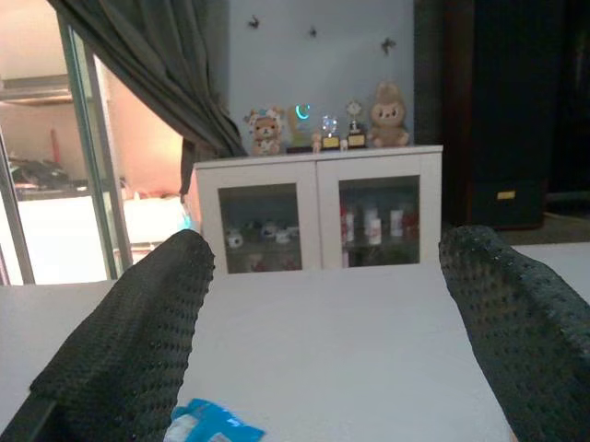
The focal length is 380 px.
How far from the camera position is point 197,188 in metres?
1.048

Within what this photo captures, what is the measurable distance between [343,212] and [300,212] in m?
0.128

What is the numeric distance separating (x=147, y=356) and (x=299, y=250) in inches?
41.34

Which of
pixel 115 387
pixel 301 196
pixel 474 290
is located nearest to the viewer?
pixel 115 387

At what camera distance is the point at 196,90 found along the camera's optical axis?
1.237 meters

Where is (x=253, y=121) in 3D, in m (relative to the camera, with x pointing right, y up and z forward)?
(-0.145, 0.333, 1.235)

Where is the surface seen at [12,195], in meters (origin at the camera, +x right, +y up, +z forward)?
(-1.109, 0.102, 1.448)

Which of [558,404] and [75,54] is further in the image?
[75,54]

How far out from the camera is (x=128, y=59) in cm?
120.8

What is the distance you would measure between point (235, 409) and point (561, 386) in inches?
12.46

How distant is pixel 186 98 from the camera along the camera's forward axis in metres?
1.240

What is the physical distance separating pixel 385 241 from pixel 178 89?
833mm

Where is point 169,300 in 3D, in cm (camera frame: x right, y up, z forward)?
(-2.5, -1.5, 7.3)

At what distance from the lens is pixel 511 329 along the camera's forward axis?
72mm

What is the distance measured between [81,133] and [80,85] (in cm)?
17.1

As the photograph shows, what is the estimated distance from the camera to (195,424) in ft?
0.958

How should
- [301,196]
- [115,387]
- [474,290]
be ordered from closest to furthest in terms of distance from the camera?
[115,387]
[474,290]
[301,196]

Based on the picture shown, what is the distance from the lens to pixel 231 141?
129.1cm

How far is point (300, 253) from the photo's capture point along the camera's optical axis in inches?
43.76

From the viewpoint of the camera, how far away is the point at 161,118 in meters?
1.271

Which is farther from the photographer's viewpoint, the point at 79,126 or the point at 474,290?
the point at 79,126

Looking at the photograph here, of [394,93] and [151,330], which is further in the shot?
[394,93]

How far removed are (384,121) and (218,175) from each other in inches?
22.90
